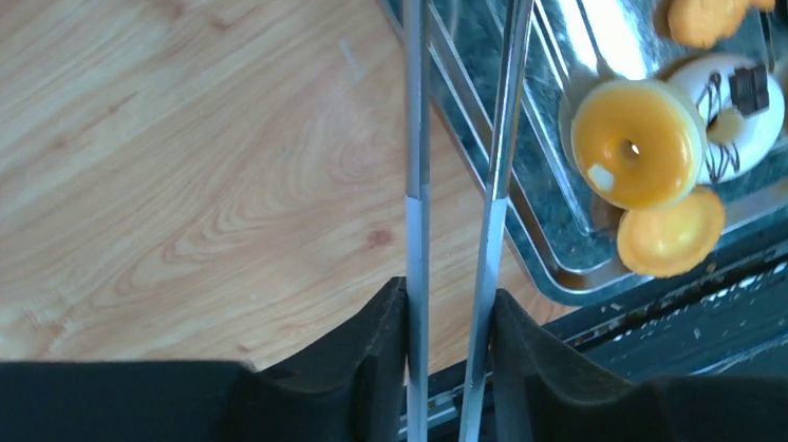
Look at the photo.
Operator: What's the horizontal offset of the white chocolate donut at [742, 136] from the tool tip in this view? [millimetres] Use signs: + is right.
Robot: 152
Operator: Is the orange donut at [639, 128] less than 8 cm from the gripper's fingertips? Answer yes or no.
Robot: no
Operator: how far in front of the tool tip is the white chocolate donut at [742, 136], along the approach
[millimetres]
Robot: 115
